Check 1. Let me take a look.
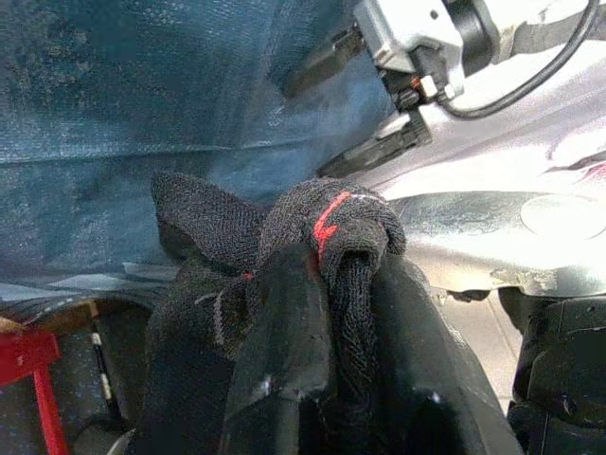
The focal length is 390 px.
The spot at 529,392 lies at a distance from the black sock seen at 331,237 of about 0.24 metres.
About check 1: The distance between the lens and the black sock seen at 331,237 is 0.08 metres.
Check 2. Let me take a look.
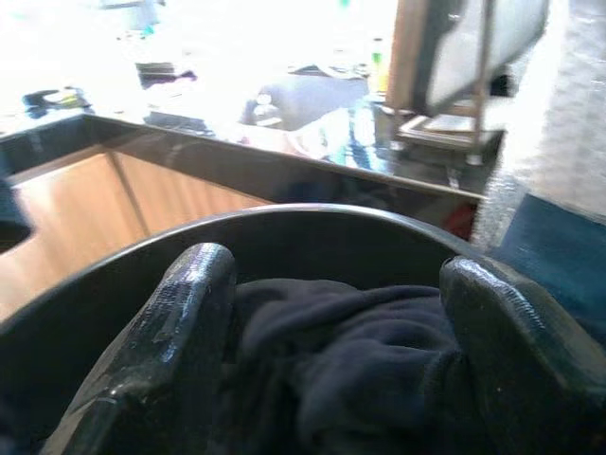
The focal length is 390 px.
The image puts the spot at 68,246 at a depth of 0.99 metres.
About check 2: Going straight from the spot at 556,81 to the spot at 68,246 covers 1.09 metres.
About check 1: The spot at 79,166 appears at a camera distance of 0.26 metres.
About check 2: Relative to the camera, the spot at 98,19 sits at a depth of 1.06 metres.
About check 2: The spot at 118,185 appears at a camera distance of 1.03 metres.
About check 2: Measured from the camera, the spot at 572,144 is 0.22 metres away.
